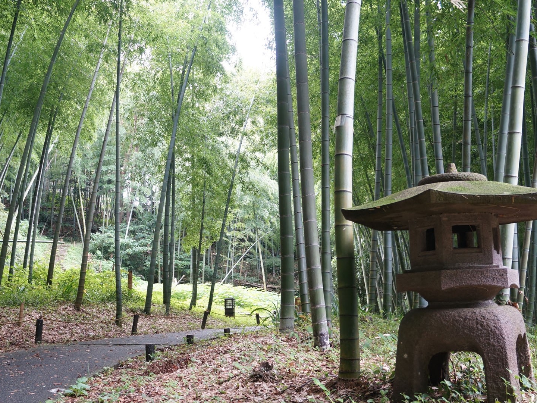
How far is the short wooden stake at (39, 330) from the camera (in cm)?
633.2
